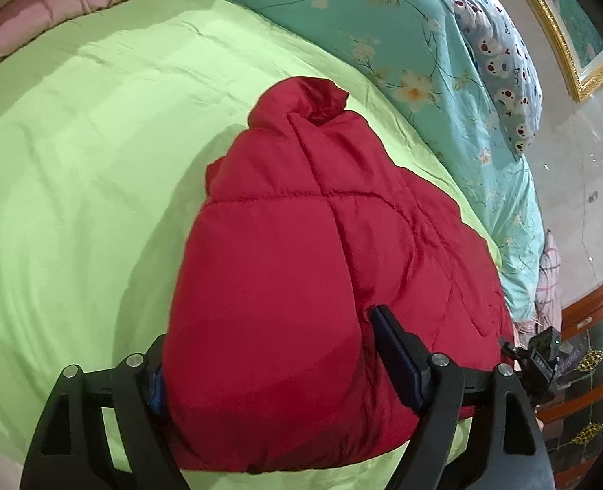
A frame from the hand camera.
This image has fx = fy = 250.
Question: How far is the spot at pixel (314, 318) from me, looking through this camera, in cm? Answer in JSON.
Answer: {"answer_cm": 9.7}

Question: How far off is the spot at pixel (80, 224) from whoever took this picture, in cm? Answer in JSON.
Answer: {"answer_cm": 11.5}

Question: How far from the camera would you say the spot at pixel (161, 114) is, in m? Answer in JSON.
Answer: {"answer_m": 0.186}

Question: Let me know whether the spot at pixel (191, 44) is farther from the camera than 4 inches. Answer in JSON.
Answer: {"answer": true}

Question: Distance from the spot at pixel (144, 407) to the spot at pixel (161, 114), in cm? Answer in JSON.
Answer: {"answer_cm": 23.3}

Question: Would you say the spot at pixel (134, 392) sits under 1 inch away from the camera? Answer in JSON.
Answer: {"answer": false}

